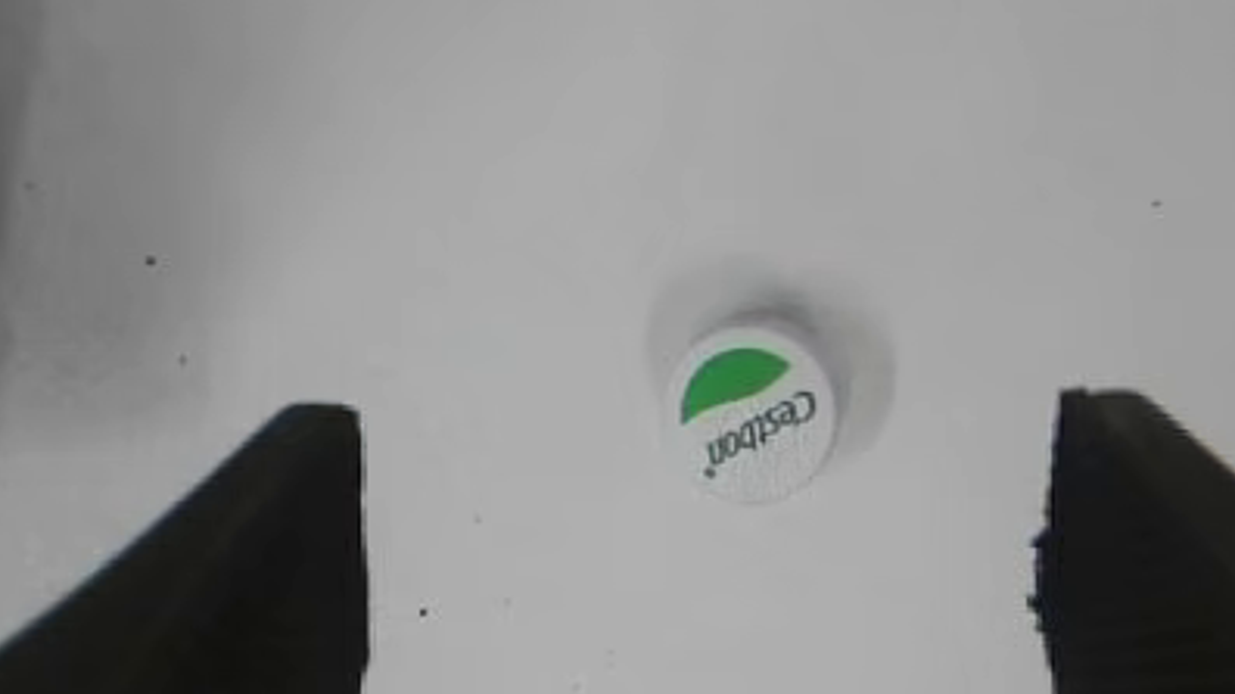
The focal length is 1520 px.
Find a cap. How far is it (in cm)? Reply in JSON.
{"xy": [748, 406], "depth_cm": 27.6}
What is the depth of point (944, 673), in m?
0.285
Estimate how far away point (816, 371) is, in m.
0.275
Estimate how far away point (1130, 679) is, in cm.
10.1
